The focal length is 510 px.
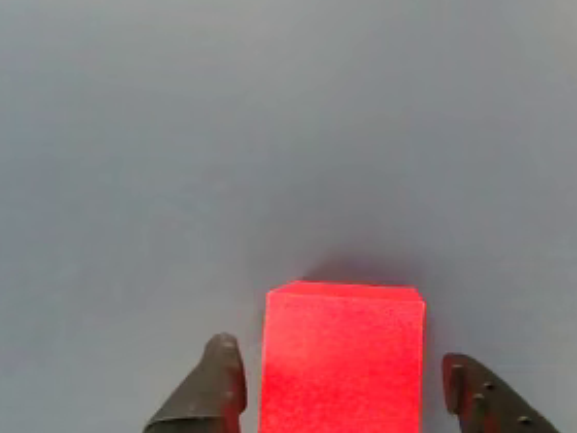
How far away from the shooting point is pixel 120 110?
172 mm

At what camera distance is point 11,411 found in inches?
6.87

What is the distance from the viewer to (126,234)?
0.561 ft

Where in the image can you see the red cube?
(341, 372)

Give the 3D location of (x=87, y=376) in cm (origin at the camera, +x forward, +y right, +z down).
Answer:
(17.1, -6.2, 5.1)

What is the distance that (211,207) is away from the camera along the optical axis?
0.167 meters

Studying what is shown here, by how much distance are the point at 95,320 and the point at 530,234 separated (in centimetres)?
14.1

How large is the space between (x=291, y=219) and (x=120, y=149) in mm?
60

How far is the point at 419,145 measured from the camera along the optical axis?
0.157 meters

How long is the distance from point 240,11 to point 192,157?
49mm

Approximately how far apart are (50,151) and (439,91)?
0.127 metres

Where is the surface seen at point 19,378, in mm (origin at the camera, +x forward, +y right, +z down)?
(174, -84, 51)

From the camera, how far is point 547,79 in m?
0.151

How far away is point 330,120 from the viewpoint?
0.162m

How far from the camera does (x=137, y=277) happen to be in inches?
6.70
